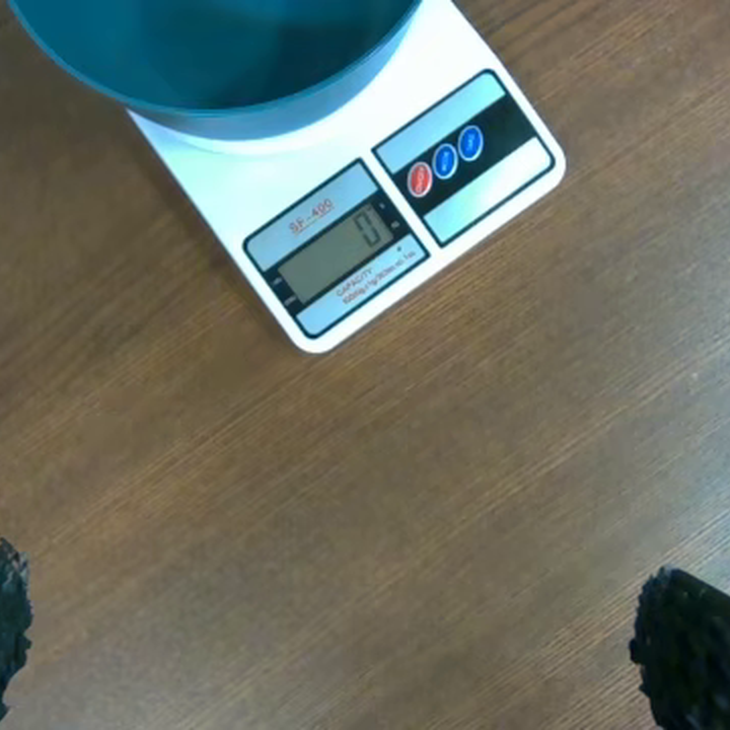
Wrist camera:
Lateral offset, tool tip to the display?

5 mm to the right, approximately.

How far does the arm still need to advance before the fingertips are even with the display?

225 mm in the pointing direction.

